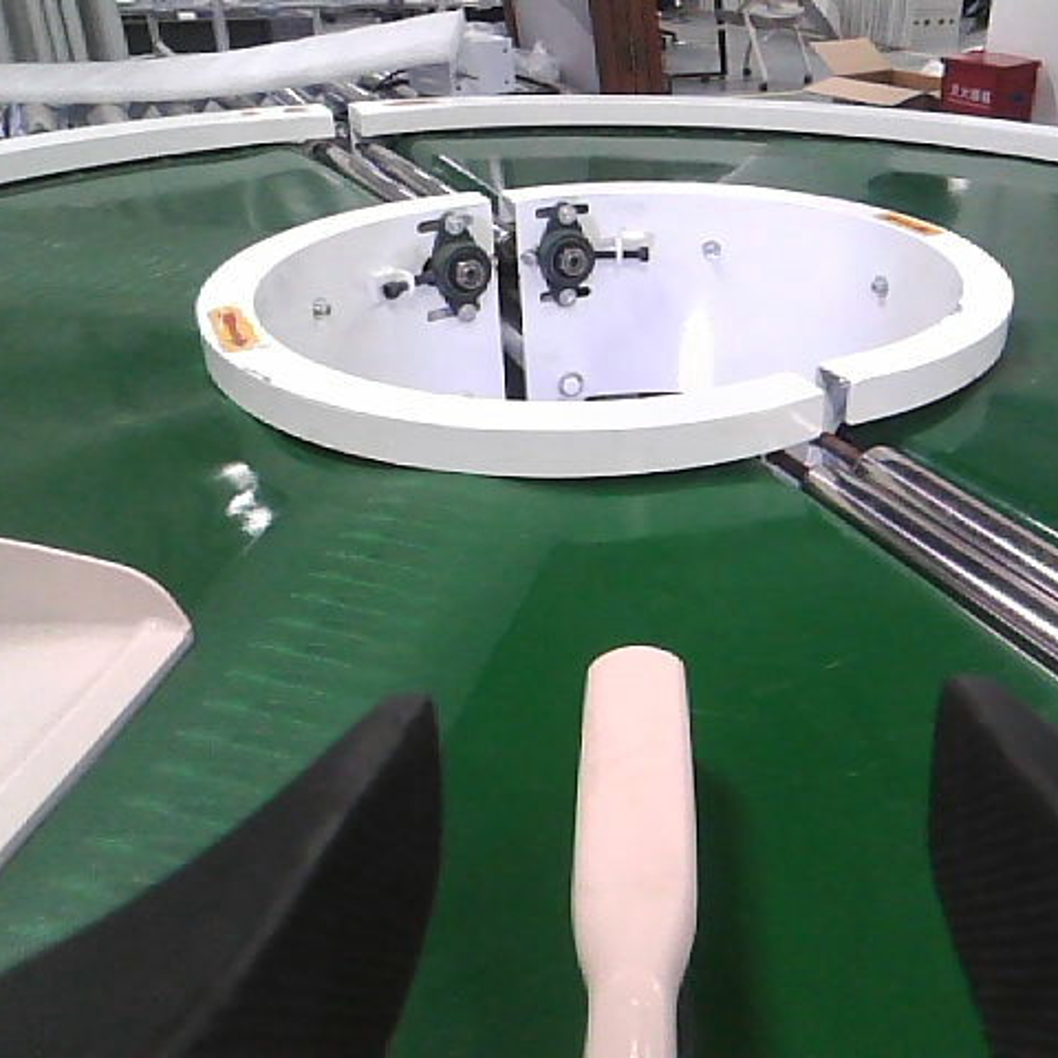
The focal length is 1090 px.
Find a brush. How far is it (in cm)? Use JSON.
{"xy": [638, 818], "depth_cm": 34.4}
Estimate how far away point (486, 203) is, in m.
1.075
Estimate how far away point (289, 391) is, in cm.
67.3
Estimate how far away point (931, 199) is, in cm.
128.8
